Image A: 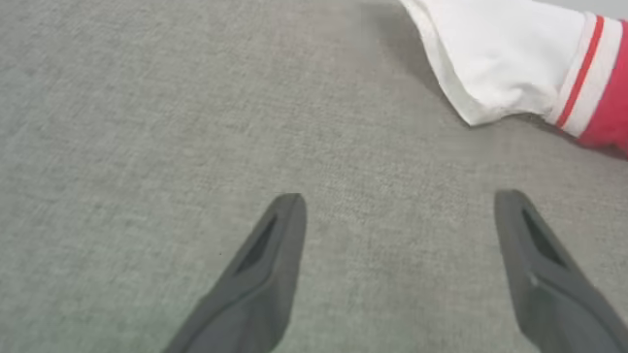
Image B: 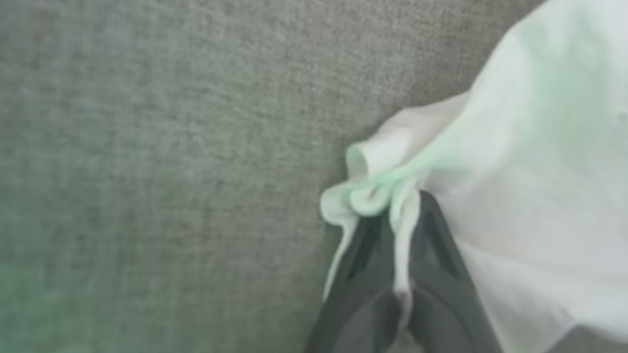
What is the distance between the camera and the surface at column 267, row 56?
3.0 inches
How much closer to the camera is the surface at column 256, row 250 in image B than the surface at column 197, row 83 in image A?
5.3 inches
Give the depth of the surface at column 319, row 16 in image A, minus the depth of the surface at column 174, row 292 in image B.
7.4 inches
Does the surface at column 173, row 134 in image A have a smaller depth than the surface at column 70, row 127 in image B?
no
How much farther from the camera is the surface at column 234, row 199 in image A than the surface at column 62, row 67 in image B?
4.1 inches
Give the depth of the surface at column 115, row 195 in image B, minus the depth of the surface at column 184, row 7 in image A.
-7.1 inches
